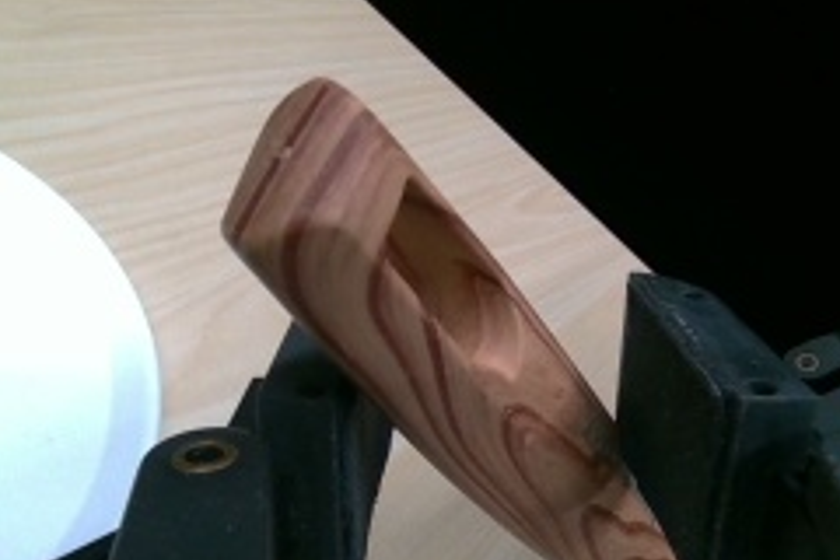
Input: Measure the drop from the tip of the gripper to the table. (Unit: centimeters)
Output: 12.4 cm.
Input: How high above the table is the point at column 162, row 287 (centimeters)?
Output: 0.0 cm.
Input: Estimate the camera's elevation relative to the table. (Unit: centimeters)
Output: 19.4 cm.
